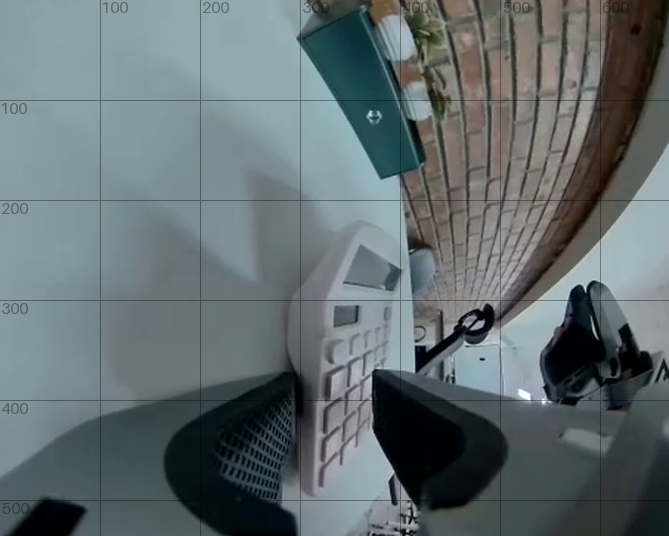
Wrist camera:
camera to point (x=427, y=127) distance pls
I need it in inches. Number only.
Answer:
16.7
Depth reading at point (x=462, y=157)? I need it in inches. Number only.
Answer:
18.9
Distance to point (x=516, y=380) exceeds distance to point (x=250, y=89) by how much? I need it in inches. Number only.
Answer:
102.0
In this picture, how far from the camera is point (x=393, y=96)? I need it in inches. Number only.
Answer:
8.6
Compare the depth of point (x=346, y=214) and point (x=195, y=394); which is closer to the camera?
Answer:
point (x=195, y=394)
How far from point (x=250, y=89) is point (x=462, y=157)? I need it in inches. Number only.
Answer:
22.0
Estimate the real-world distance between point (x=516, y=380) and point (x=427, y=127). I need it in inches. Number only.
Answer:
158.6
